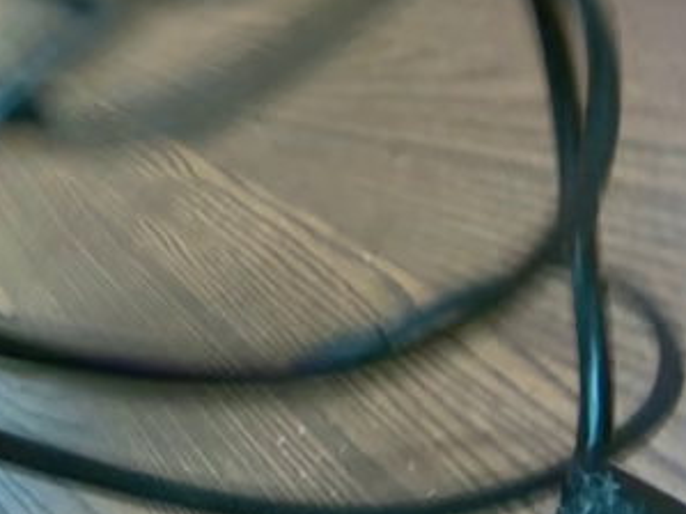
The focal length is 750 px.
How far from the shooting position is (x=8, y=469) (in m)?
0.403

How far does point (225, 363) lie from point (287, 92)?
0.192m

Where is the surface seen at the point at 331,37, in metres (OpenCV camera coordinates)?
(-0.009, -0.144, 0.488)

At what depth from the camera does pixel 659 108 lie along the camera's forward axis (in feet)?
1.137

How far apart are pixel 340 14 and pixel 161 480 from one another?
31.9 centimetres

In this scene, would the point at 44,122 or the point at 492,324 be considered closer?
the point at 492,324

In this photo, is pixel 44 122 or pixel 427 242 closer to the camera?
pixel 427 242

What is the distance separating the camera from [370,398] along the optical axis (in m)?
0.329

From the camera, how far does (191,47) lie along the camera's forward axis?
0.573m

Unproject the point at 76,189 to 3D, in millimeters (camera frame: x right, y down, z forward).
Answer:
(-200, -51, 535)

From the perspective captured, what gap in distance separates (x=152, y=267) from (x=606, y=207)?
249mm

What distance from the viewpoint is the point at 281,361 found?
1.181 feet

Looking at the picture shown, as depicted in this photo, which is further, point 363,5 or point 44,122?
point 44,122

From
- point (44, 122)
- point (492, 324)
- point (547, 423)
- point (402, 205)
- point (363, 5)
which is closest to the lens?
point (547, 423)

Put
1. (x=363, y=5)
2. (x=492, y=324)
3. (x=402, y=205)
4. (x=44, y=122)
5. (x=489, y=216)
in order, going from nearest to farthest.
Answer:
(x=492, y=324)
(x=489, y=216)
(x=402, y=205)
(x=363, y=5)
(x=44, y=122)

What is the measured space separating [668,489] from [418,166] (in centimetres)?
18.6

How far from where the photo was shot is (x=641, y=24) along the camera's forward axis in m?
0.378

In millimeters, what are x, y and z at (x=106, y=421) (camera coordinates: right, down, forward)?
(-127, 89, 389)

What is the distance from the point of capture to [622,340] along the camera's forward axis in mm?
297

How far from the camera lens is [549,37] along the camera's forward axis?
1.313ft

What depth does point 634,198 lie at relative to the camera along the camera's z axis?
0.328 meters

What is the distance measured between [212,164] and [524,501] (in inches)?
11.10

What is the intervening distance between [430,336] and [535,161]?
96mm
